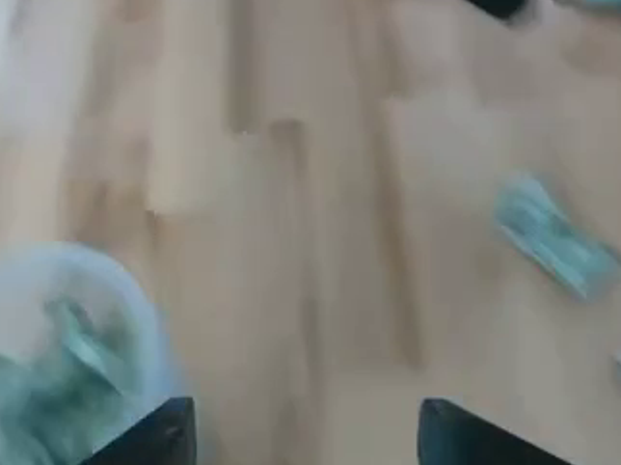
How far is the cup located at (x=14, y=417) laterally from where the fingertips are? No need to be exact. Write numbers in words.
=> left ninety-two millimetres
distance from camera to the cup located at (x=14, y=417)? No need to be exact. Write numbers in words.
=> two hundred fourteen millimetres
